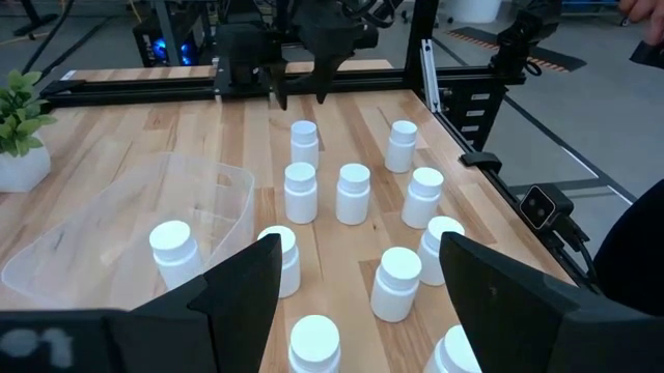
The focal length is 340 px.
### what sideways move puts the gripper in line with the bottle @ 399,268? Measure in millimetres. Tell me briefly.
About 46 mm to the right.

### Please check if the fingers are aligned to the cap @ 354,172 within 40 mm. Return a boolean.
False

### What vertical jog, in the gripper's own frame, puts the fingertips in line with the bottle @ 399,268? Measure in millimetres. Tell me briefly.
Moving 109 mm down aligns it.

